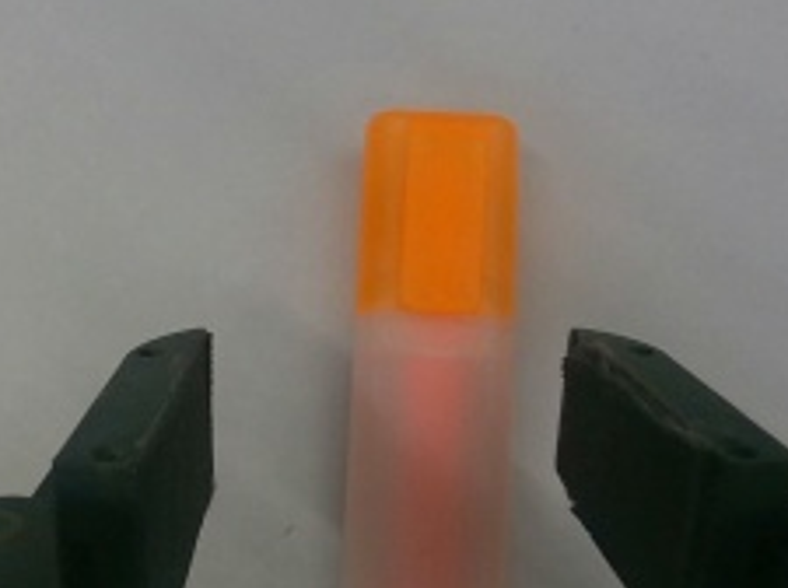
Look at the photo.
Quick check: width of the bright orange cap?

about 2.5 cm

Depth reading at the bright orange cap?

about 12.5 cm

